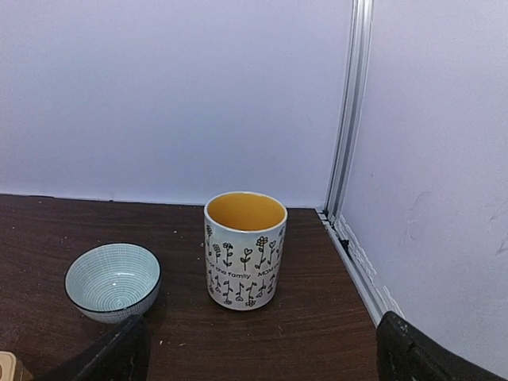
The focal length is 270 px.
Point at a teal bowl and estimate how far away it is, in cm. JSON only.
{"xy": [113, 281], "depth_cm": 28.9}
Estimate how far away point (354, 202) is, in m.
0.515
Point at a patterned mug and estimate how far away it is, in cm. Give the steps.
Location: (244, 221)
Edge pixels: (246, 192), (246, 309)
Span in pixels = 309 - 192 = 117 px
Real span ~ 13.8 cm
Depth = focal length * real span / span in pixels = 270 * 13.8 / 117 = 31.8 cm
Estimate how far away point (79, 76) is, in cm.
43.2
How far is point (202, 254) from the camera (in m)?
0.391
